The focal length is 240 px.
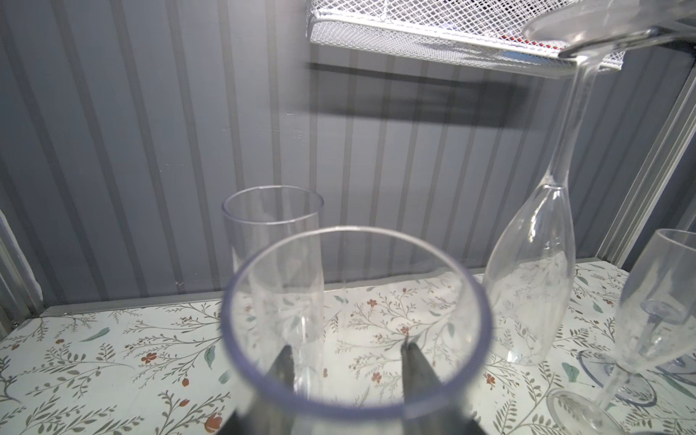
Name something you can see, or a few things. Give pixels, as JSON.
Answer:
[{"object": "wine glass", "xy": [229, 327]}]

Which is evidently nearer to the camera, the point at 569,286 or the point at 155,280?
the point at 569,286

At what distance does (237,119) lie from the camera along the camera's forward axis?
0.350 meters

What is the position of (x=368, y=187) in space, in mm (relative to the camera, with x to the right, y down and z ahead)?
(36, -51, 434)

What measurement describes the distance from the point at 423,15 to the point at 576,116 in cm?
17.0

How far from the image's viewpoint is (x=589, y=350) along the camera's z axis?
352 millimetres

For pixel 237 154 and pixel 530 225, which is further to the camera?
pixel 237 154

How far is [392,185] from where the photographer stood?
0.443m

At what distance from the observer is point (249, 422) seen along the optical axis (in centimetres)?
6.1

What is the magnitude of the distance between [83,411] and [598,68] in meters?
0.497

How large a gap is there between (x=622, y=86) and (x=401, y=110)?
454 mm

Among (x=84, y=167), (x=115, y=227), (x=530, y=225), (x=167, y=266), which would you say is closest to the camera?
(x=530, y=225)

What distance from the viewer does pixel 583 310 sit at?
0.430 m

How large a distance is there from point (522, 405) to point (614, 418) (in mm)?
100

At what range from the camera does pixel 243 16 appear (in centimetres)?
30.8

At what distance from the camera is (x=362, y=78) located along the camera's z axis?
1.195 feet

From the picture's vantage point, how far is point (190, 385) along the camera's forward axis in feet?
0.909

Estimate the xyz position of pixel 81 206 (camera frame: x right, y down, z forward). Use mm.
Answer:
(-383, -15, 348)
